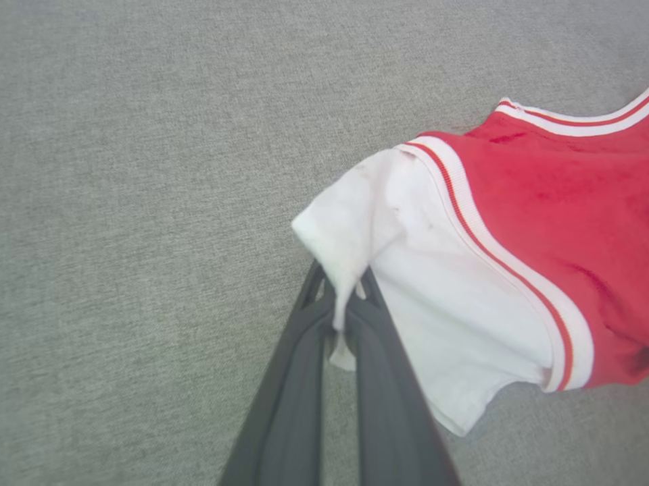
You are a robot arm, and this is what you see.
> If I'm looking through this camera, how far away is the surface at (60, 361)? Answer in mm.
141 millimetres.
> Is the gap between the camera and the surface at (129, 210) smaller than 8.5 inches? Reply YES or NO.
YES.
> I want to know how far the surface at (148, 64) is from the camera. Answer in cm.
20 centimetres.
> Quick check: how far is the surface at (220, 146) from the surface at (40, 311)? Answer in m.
0.11 metres.
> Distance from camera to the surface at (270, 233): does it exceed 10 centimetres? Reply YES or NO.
YES.
